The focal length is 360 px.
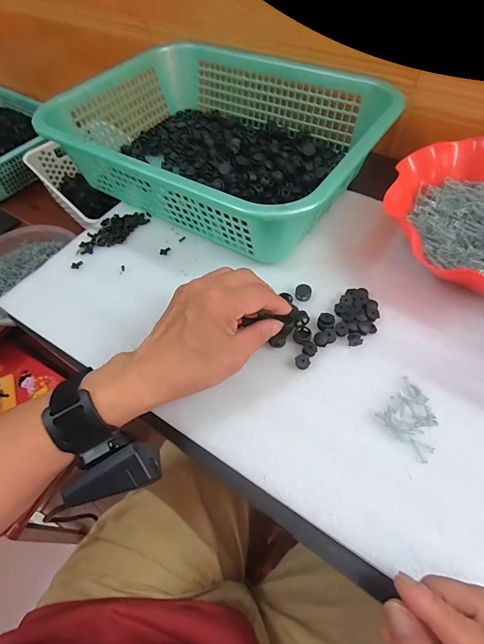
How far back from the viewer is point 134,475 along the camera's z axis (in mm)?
263

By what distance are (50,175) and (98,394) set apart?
2.509 ft

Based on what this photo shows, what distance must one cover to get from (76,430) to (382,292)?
1.047 feet

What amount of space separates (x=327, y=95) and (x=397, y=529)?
51.6cm

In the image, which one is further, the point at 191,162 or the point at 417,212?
the point at 191,162

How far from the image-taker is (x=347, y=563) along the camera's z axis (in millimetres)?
264

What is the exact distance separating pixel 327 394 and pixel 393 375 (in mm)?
65

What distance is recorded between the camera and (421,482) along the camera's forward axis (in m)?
0.28

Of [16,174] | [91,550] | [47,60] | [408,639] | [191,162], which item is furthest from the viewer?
[47,60]

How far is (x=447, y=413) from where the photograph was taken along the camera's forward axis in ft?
1.01

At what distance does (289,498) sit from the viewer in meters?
0.28

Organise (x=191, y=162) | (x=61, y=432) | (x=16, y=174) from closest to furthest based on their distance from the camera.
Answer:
(x=61, y=432), (x=191, y=162), (x=16, y=174)

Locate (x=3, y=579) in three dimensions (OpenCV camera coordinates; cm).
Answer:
(-54.7, 59.1, 82.5)

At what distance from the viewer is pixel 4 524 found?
0.27 metres

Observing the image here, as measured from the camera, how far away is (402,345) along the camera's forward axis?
13.79 inches

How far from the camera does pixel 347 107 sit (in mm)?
487

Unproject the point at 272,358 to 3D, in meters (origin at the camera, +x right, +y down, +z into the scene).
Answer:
(0.030, 0.036, 0.351)

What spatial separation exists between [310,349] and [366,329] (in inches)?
2.47

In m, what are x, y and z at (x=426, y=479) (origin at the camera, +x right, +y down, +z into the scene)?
(0.145, 0.124, 0.282)

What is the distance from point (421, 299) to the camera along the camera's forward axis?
380 mm

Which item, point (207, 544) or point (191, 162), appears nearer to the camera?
point (207, 544)

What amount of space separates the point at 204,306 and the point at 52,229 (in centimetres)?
67.4

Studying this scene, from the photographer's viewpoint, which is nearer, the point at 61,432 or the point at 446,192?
the point at 61,432
